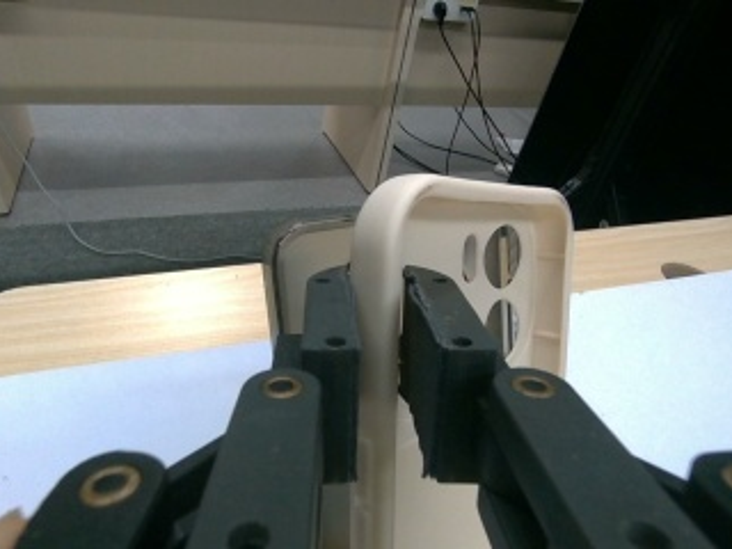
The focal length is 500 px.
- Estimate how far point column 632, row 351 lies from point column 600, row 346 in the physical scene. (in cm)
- 2 cm
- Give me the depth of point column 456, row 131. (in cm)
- 226 cm
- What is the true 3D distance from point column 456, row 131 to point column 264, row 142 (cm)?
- 86 cm
